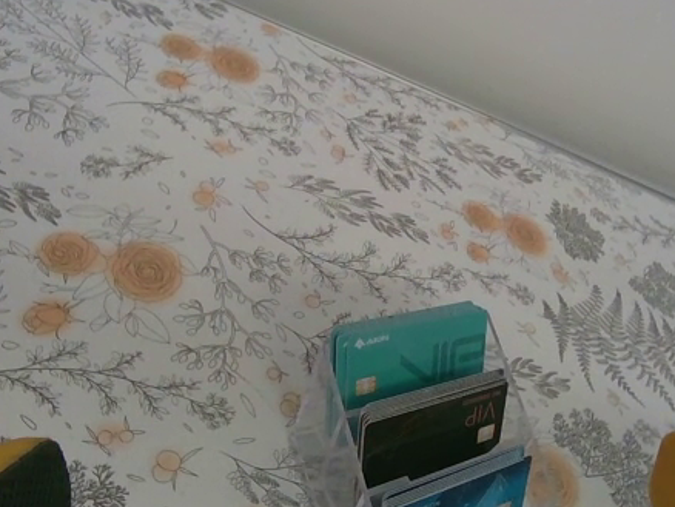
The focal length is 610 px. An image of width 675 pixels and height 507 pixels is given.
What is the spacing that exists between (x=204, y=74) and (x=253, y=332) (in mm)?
211

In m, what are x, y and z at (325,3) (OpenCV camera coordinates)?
(-0.011, -0.234, 0.562)

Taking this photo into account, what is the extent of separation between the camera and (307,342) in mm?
349

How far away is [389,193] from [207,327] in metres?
0.181

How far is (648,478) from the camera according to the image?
1.270 feet

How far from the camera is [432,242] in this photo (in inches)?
17.16

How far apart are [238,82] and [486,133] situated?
8.96 inches

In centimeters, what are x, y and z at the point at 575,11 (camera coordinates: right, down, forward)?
(21.4, -21.8, 53.4)

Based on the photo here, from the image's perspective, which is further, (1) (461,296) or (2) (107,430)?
(1) (461,296)

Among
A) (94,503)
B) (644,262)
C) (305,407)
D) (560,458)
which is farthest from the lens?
(644,262)

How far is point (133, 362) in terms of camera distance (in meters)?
0.305

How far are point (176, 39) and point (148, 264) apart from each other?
20.6 centimetres

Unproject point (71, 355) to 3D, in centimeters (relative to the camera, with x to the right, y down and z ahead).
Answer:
(-12.9, 4.9, 29.5)

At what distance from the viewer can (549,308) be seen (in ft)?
1.452

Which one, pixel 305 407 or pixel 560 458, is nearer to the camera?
pixel 305 407

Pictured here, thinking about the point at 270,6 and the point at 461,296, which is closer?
the point at 461,296

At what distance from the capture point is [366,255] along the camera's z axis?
405 millimetres

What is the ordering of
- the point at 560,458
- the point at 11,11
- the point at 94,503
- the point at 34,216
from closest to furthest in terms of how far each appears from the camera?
the point at 94,503
the point at 34,216
the point at 560,458
the point at 11,11

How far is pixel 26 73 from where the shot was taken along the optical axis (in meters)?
0.383

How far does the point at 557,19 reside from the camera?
0.543 m

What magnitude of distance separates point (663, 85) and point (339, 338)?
48.3cm

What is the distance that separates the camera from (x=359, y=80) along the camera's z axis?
51.5cm

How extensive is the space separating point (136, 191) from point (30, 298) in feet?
0.298
